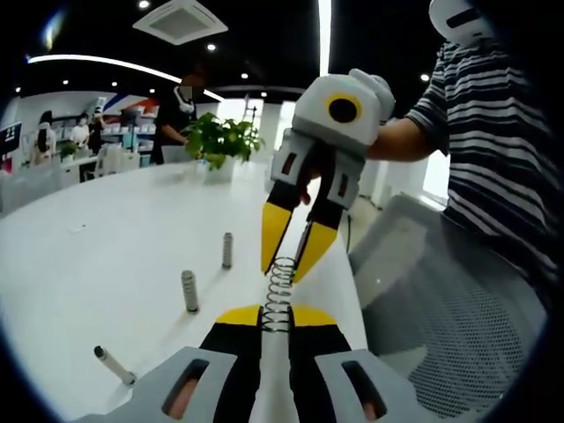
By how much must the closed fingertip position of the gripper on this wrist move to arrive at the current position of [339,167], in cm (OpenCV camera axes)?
(5.1, -10.5, 4.3)

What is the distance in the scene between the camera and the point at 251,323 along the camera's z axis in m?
0.09

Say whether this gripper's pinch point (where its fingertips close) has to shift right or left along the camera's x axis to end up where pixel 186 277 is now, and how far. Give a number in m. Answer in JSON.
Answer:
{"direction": "left", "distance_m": 0.095}

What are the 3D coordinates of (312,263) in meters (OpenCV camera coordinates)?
(0.023, 0.032, 0.128)

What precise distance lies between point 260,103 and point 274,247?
5.18 metres

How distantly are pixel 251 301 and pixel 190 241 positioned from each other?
180mm

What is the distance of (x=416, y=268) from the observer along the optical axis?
23.2 cm

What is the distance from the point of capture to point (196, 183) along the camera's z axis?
73.9 centimetres

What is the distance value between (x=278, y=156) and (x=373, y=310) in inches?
11.37

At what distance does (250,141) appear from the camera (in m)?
0.81

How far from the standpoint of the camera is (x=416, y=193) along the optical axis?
126.47 inches

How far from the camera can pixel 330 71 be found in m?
2.62

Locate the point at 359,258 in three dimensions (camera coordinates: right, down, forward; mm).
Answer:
(172, 85, 367)

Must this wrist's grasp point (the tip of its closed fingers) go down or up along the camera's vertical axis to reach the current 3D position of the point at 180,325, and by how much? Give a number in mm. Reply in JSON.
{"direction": "down", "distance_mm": 58}

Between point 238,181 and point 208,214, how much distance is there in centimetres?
48.0

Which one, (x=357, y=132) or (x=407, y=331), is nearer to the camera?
(x=357, y=132)

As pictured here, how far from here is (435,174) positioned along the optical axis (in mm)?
2791

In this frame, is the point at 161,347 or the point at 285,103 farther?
the point at 285,103

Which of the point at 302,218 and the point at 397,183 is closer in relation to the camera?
the point at 302,218

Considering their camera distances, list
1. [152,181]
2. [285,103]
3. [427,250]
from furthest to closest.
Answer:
[285,103], [152,181], [427,250]

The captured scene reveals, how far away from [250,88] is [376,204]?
4.26 m

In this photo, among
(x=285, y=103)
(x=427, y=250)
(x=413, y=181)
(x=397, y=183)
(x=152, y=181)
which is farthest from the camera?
(x=285, y=103)

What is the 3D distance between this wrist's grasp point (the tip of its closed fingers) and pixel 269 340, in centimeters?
8.9

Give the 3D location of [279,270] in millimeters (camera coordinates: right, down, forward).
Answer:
(0, 37, 131)

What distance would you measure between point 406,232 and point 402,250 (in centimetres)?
3.5

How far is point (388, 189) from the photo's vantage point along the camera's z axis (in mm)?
3860

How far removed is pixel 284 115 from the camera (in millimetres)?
4303
